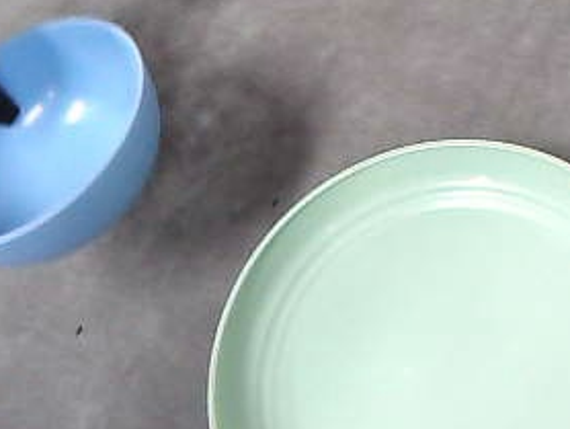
camera-to-spot at (72,183) distance - 50 centimetres
nearer to lens (the spot at (269,50) / the spot at (503,212)) - the spot at (503,212)
the spot at (513,290)/the spot at (121,74) closer to camera - the spot at (513,290)
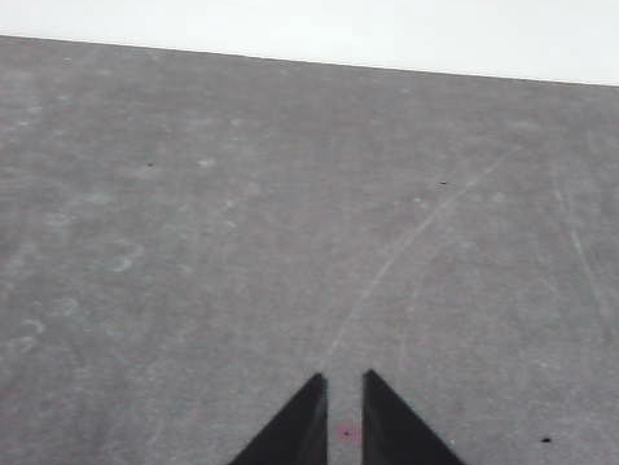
camera-to-spot at (557,213) distance - 43 centimetres
nearer to lens (the spot at (5,409) / the spot at (460,110)) - the spot at (5,409)
the spot at (395,14)/the spot at (231,218) closer to camera - the spot at (231,218)
